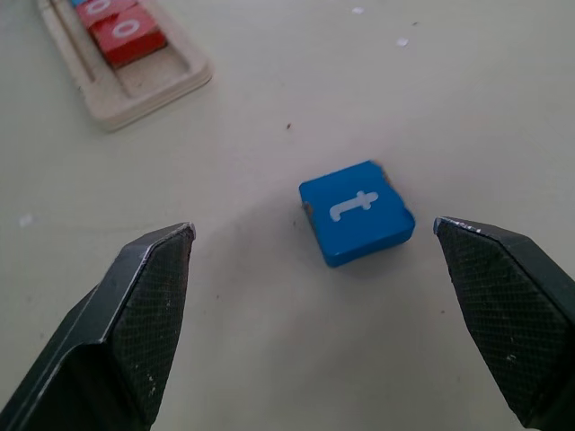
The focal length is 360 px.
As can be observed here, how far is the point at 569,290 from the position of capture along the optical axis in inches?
2.39

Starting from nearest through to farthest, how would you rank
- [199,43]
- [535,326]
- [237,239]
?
[535,326] < [237,239] < [199,43]

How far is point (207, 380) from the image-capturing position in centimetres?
9.5

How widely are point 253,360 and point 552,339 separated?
0.232 feet

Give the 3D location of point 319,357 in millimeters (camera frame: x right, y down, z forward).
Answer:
(10, 40, 99)

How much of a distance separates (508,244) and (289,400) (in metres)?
0.066

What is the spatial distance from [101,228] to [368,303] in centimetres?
10.2

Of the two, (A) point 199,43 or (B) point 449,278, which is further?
(A) point 199,43

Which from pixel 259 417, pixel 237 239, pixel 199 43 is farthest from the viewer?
pixel 199 43

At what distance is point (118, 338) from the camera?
5.9 centimetres

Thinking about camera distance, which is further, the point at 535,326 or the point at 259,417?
the point at 259,417

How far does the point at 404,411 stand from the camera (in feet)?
0.263

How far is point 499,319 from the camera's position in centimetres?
7.3

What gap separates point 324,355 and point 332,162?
0.070m

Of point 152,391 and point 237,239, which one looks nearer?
point 152,391

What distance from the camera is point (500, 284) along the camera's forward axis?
0.237ft

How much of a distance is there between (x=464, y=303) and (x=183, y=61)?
16.4cm

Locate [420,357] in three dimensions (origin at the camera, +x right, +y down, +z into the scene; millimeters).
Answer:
(33, 35, 86)

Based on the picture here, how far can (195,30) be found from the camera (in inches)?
7.46

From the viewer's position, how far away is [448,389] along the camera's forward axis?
0.079m

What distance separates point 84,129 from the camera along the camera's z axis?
16.6 centimetres

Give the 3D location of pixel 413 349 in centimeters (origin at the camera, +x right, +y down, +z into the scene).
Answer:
(3.3, 3.4, 8.8)

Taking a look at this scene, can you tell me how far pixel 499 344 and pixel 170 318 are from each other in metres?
0.071
